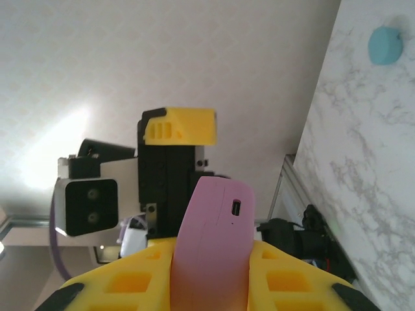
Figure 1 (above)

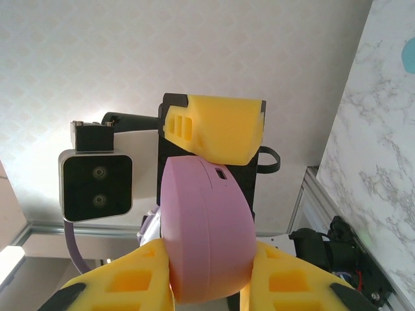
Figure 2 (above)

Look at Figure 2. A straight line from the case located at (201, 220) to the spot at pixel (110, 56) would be 66 cm long.
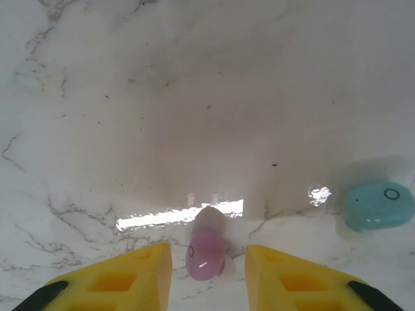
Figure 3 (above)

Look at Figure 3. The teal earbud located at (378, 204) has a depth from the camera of 8 cm.
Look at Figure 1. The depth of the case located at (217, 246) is 8 cm.
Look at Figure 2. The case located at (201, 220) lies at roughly 7 cm from the camera.
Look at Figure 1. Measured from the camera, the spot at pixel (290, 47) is 64 cm away.
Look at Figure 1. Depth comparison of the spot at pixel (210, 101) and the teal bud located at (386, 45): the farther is the spot at pixel (210, 101).
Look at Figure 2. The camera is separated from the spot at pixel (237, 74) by 66 cm.
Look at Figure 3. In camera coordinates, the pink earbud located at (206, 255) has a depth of 10 cm.
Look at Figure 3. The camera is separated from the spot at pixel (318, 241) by 10 cm.
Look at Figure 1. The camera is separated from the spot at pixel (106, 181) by 20 cm.
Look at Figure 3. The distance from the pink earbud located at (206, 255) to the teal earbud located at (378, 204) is 6 cm.
